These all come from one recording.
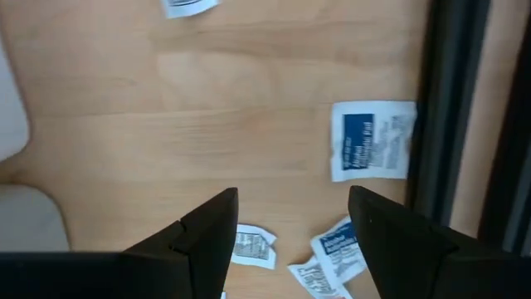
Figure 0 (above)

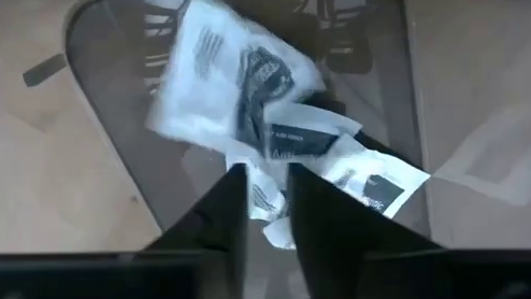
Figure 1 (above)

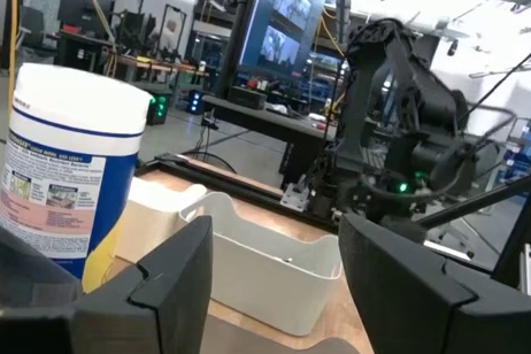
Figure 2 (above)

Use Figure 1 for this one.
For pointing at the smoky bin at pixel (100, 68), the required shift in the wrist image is up.
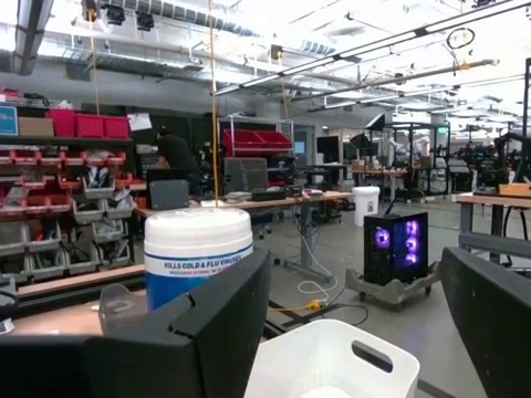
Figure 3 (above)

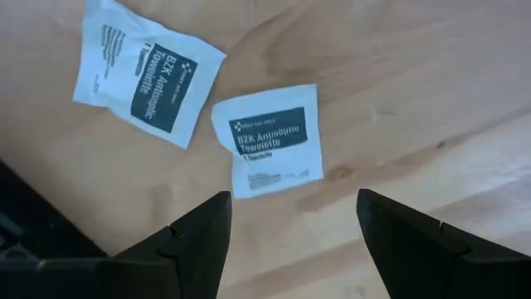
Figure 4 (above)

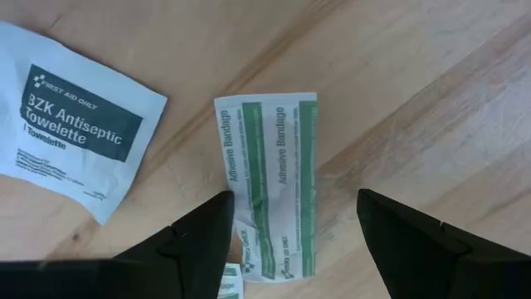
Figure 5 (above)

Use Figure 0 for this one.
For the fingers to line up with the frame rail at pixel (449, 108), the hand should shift 9 centimeters to the right.
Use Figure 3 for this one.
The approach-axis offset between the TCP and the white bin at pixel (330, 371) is 20 centimeters.
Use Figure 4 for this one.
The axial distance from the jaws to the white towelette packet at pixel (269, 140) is 3 centimeters.
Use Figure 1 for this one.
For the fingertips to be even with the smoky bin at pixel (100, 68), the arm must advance 3 centimeters.
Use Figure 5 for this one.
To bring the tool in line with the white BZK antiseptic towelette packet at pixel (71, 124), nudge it left.
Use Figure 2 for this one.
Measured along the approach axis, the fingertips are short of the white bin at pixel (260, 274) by 23 centimeters.
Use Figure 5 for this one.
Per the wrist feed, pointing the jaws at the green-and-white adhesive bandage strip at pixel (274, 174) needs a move up.
